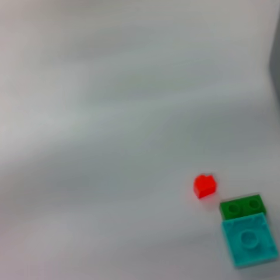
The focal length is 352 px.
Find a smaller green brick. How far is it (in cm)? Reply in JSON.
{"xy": [242, 206], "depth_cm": 27.4}
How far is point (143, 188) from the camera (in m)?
0.301
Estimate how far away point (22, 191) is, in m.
0.314
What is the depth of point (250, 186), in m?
0.291
